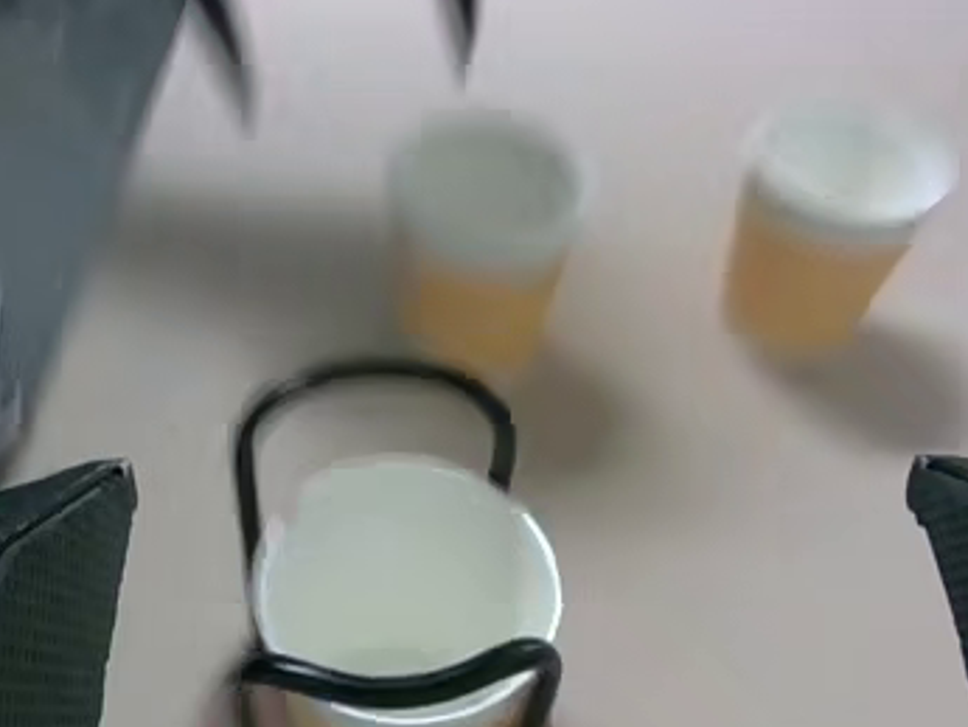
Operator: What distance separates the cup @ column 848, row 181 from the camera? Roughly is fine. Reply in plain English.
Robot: Estimated at 44 cm.
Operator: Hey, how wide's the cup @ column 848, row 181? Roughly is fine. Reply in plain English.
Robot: It measures about 7 cm.
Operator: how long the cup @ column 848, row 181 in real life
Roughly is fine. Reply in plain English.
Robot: About 10 cm, I think.
